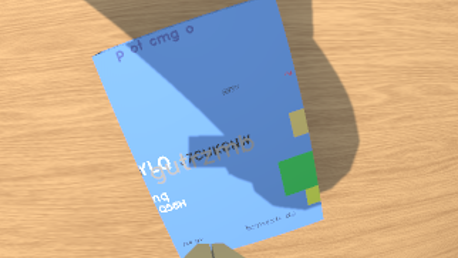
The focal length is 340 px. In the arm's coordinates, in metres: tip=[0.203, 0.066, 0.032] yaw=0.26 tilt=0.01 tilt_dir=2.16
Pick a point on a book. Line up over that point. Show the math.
Book: at (216, 126)
Spot straight below the gripper: (197, 131)
Gap right in the image ≈ 0.014 m
Gap up in the image ≈ 0.005 m
Image right, in the arm's axes = (cos(yaw), sin(yaw)) = (cos(0.26), sin(0.26)) = (0.966, 0.257)
Image up, in the arm's axes = (-sin(yaw), cos(yaw)) = (-0.257, 0.966)
Move = gap right × image right + gap up × image up = 0.014 × (0.966, 0.257) + 0.005 × (-0.257, 0.966) = (0.012, 0.008) m
Target = tip + move = (0.203, 0.066) + (0.012, 0.008) = (0.215, 0.074) m
Distance to move = √(0.012² + 0.008²) = 0.014 m
Lined up before the move (within 0.02 m)? 0.014 < 0.02, so yes
